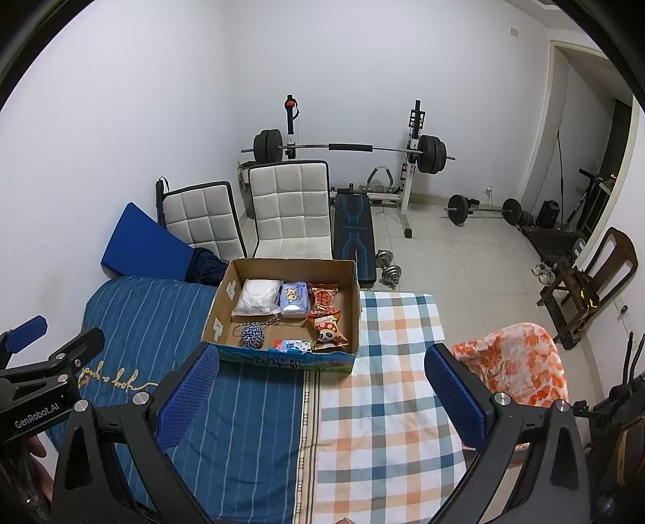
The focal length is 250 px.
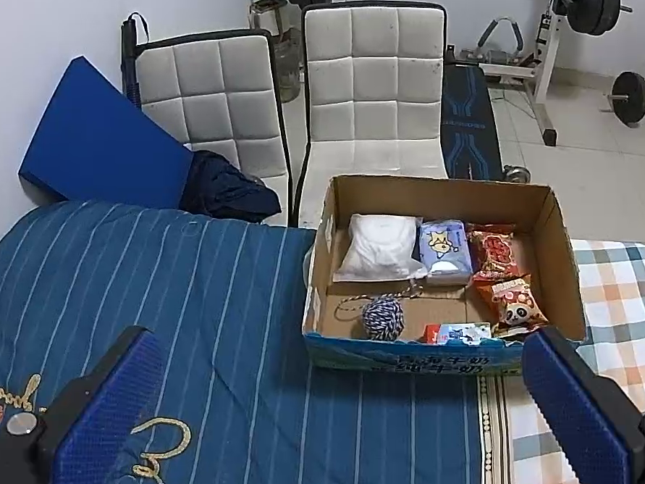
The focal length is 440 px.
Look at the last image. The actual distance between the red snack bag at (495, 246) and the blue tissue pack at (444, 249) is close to 0.08m.
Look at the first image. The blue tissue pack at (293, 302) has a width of 0.08m.
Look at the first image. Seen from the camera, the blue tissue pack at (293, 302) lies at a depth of 0.62m.
